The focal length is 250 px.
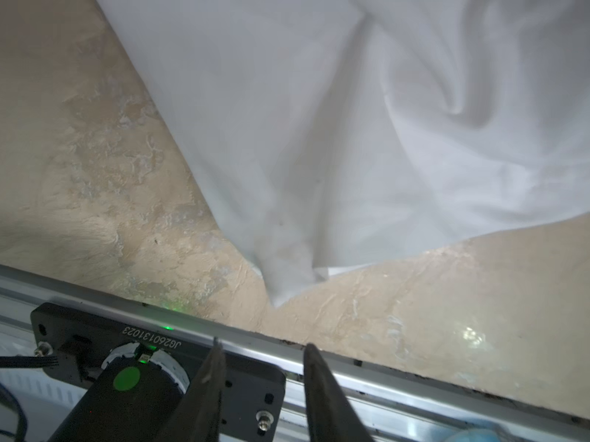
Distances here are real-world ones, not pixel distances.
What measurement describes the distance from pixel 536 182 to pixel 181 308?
0.20 metres

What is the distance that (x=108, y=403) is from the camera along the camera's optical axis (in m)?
0.14

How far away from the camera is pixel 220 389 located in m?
0.08

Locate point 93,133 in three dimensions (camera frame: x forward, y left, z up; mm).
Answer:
(125, 113, 46)

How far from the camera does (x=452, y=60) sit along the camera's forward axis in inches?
4.21

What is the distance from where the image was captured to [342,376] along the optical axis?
0.570 ft

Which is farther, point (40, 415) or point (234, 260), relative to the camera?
point (40, 415)

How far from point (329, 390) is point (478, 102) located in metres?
0.12

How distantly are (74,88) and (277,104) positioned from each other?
0.361 feet

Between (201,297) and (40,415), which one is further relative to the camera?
(40,415)

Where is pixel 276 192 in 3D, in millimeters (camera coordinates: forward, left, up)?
(131, 11, 14)

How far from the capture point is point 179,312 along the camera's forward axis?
0.543 feet

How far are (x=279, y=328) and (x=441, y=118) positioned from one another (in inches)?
5.48

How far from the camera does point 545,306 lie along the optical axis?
0.476 ft

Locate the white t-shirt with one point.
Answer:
(344, 133)

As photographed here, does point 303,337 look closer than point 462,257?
No

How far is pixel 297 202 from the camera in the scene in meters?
0.13

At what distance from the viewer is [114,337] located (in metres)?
0.17
